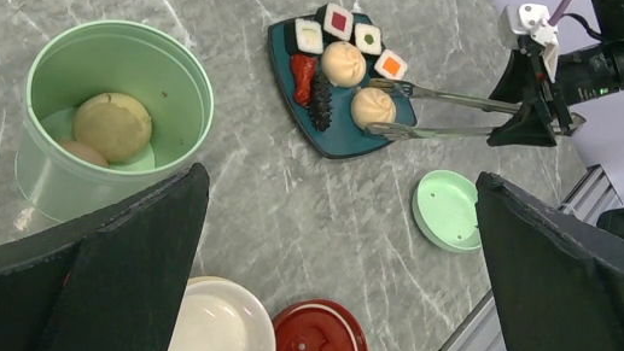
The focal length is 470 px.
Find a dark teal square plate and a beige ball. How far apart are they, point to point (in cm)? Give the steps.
Dark teal square plate: pixel (343, 140), depth: about 55.4 cm
Beige ball: pixel (112, 122), depth: about 37.1 cm
Gap in the image plane: about 17.7 cm
Depth gap = 55.4 - 37.1 = 18.3 cm
Total distance = sqrt(gap in the image plane^2 + depth gap^2) = sqrt(17.7^2 + 18.3^2) = 25.5 cm
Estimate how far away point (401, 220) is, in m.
0.59
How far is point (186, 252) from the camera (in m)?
0.13
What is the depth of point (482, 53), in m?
0.83
